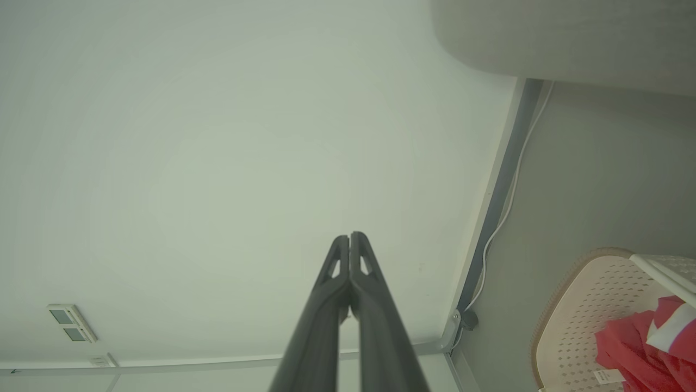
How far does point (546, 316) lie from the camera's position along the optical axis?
1.383 feet

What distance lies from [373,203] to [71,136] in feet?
2.33

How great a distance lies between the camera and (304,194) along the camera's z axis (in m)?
0.69

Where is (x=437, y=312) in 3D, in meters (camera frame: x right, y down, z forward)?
(0.330, 0.349, 0.957)

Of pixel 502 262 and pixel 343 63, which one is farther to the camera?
pixel 502 262

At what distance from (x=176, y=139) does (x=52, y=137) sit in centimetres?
27.1

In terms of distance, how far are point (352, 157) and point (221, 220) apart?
377 millimetres

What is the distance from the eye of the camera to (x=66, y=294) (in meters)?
0.76

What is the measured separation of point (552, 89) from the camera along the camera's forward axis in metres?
0.58

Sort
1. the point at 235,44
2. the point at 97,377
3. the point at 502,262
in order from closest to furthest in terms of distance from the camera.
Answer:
1. the point at 235,44
2. the point at 502,262
3. the point at 97,377

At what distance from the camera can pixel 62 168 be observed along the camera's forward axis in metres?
0.59

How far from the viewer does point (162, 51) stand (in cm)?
51.4

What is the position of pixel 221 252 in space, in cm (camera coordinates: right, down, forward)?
(-34.9, 10.3, 74.5)

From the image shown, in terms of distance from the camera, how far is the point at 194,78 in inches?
21.40

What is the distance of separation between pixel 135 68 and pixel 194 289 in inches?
23.07

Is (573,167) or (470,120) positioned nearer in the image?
(573,167)

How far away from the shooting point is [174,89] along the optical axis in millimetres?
548

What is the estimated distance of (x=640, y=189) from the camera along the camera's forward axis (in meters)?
0.41

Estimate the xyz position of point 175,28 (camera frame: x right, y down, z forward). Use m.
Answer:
(-0.326, -0.359, 0.498)

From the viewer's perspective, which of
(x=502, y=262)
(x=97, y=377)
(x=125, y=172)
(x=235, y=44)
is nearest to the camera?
(x=235, y=44)

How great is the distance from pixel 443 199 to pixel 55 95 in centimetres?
92.5

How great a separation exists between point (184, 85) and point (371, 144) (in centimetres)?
42.0

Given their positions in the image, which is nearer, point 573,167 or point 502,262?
point 573,167
